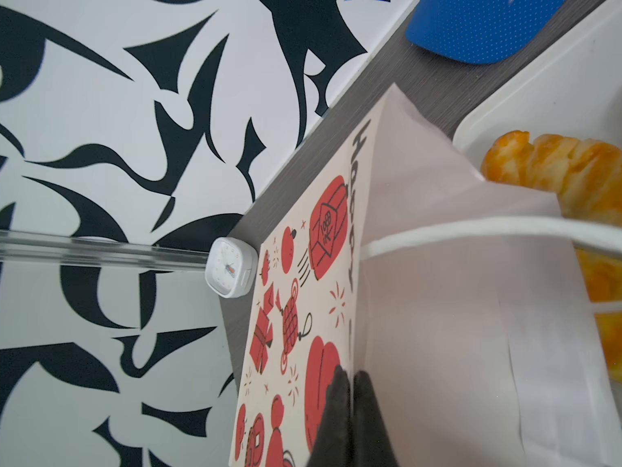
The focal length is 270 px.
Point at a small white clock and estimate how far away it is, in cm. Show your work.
Location: (231, 263)
Endpoints: (225, 297), (237, 239)
Apparent size = √((237 - 225)² + (297 - 239)²) = 59 px
Actual size ≈ 9.8 cm
Depth = focal length × actual size / apparent size = 270 × 9.8 / 59 = 44.8 cm
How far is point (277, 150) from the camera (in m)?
0.50
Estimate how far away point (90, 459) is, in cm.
37.0
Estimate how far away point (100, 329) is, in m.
0.45
